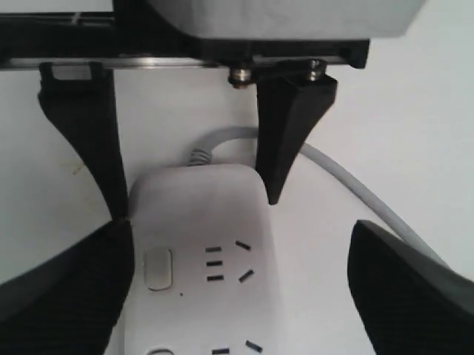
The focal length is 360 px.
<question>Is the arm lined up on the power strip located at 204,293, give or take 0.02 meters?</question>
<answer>No</answer>
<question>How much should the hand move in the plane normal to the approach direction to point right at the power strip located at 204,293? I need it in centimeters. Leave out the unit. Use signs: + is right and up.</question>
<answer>[-1.5, -3.9]</answer>
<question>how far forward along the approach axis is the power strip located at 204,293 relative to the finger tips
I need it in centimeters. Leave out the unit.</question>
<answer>3.3</answer>
